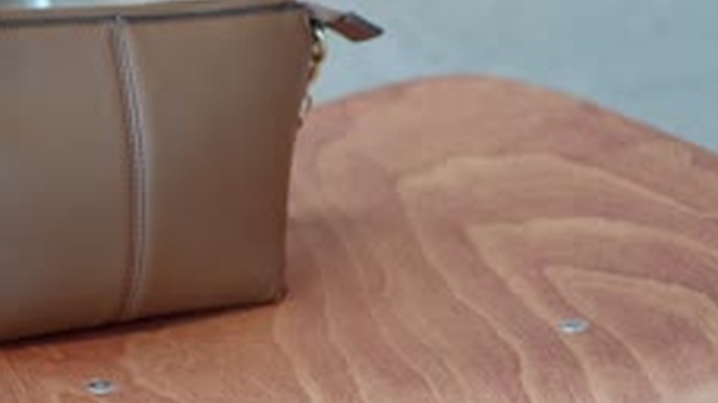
Query: Distance of the brown leather handbag at pixel column 55, row 165 from the lens?
[A] 0.27m [B] 1.29m [C] 0.59m [D] 2.79m
Result: [B] 1.29m
Query: Measure how far the brown leather handbag at pixel column 55, row 165 and the stitched seam on bag at pixel column 133, row 171 are from each other.
[A] 0.06m [B] 0.04m
Result: [B] 0.04m
Query: Based on this photo, what's the distance between pixel column 225, row 26 and pixel column 240, row 366?
[A] 0.07m [B] 0.03m [C] 0.02m [D] 0.15m
Result: [D] 0.15m
